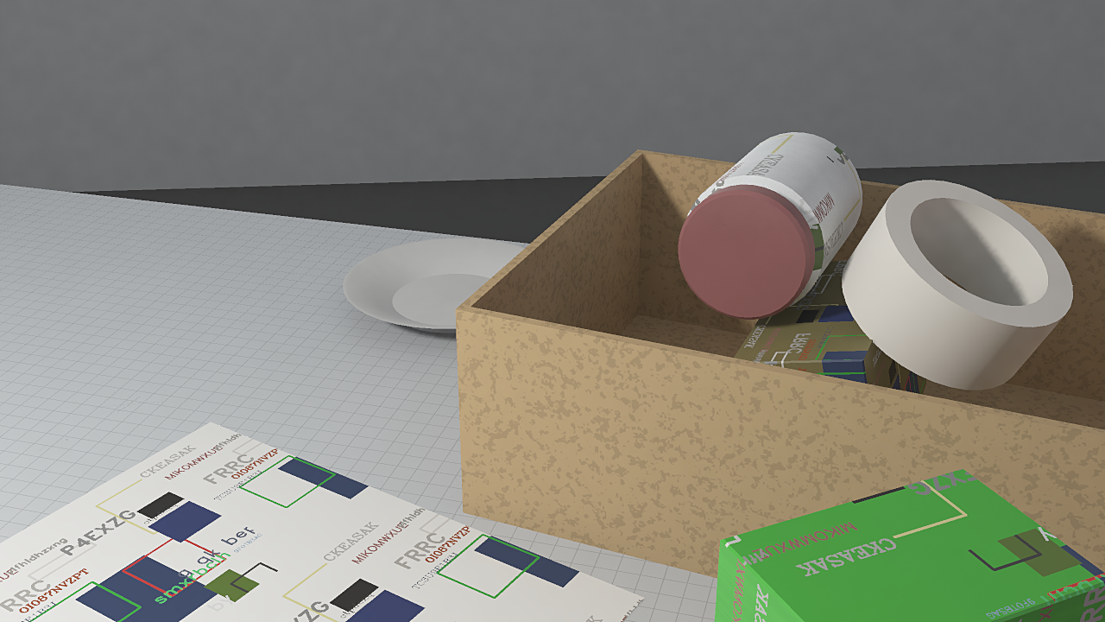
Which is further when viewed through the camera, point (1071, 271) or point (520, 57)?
point (520, 57)

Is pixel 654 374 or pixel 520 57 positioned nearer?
pixel 654 374

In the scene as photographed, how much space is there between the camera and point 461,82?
3082 millimetres

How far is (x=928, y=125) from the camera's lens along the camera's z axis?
10.600 ft

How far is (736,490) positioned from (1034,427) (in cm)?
13.9

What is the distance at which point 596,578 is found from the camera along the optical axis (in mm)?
633

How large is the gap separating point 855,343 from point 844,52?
103.24 inches

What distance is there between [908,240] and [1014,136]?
111.90 inches

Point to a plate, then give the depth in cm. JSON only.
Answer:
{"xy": [425, 280], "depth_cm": 93.8}

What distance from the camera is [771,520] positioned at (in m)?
0.606

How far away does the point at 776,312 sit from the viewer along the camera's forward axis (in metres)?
0.672

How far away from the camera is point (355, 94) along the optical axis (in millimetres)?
3073

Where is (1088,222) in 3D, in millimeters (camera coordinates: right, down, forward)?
(309, -51, 742)

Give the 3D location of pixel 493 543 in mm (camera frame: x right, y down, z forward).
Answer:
(-30, 119, 658)

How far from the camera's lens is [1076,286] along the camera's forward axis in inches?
29.93

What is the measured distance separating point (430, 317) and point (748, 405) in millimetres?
346

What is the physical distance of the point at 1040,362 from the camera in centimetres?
78.8

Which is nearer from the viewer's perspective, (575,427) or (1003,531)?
(1003,531)
